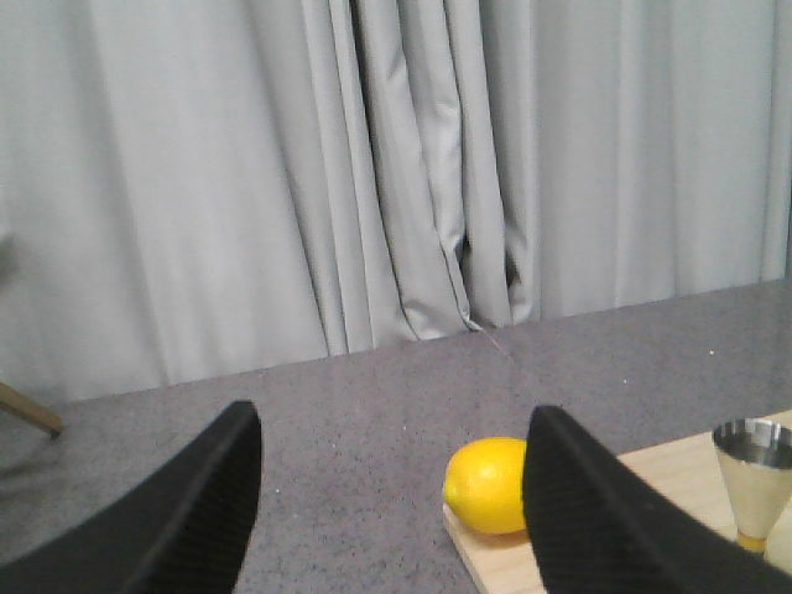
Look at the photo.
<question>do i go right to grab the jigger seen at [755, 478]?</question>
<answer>yep</answer>
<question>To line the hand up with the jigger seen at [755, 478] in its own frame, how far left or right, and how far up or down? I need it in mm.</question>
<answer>In the gripper's own frame, pointing the fingers straight at the jigger seen at [755, 478] calls for a shift of 187 mm to the right and 139 mm down.</answer>
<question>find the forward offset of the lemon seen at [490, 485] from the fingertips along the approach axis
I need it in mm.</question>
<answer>In the pointing direction, the distance still to close between the jaws and the lemon seen at [490, 485] is 235 mm.</answer>
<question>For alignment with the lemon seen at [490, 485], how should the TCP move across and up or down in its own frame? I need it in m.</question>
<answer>To center the lemon seen at [490, 485] on the tool axis, the gripper moves 0.066 m to the right and 0.205 m down.</answer>
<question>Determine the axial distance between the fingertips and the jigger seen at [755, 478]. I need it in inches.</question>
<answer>The approach depth from the fingertips to the jigger seen at [755, 478] is about 6.3 in.</answer>
